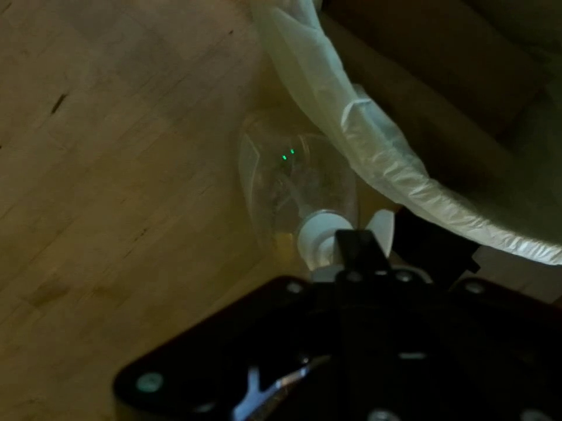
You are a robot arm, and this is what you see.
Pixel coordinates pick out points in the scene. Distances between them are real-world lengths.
need distance the spot at (232, 104) to the spot at (153, 77)
74 millimetres
Looking at this photo, what's the depth of the spot at (153, 77)?
384 millimetres
Could you work out the distance between the spot at (202, 303) and the spot at (460, 26)?
351 millimetres
